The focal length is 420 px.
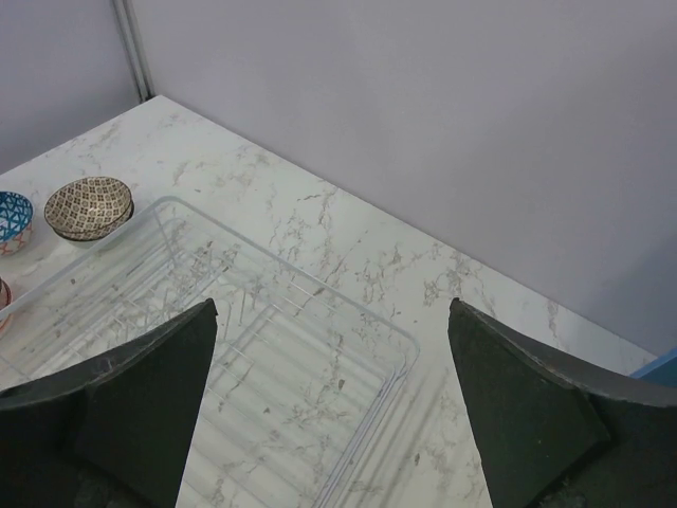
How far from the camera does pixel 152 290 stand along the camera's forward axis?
0.61 meters

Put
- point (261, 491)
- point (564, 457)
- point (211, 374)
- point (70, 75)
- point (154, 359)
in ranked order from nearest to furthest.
point (564, 457) < point (154, 359) < point (261, 491) < point (211, 374) < point (70, 75)

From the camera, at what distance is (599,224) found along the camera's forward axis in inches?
21.61

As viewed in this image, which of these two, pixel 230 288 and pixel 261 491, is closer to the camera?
pixel 261 491

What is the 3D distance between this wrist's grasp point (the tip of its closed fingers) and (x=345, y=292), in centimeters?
49.0

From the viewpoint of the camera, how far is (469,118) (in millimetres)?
558

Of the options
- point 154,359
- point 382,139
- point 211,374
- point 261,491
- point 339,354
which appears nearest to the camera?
point 154,359

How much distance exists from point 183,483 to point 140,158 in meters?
0.58

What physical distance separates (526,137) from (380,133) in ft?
0.72

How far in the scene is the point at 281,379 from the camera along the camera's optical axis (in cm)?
54.1

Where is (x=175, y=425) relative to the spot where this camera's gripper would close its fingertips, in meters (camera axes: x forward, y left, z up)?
(-0.037, 0.042, -0.026)

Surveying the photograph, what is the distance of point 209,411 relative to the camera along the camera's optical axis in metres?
0.51

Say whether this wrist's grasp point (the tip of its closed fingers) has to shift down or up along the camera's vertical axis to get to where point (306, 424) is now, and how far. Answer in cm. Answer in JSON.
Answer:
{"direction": "down", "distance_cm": 18.9}

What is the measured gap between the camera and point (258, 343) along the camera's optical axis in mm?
570

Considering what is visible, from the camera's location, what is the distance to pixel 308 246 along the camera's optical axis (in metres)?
0.69

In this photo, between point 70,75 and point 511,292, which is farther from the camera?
point 70,75

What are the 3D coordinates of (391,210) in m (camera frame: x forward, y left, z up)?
(0.749, -0.100, 0.081)

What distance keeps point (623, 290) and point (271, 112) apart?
0.64 m

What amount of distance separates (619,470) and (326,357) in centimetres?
51.9

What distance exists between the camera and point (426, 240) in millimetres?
721

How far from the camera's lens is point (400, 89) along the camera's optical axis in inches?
23.22

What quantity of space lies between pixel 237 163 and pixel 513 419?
0.77m

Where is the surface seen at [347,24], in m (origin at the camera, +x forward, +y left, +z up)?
(0.575, -0.015, 0.322)

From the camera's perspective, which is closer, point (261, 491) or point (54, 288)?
point (261, 491)

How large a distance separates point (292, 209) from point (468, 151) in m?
0.31

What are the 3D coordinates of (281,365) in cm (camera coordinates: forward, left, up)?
(55.4, 7.3, -14.8)

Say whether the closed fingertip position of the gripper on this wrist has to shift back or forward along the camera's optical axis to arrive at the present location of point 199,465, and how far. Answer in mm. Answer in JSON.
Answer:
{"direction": "forward", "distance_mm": 320}
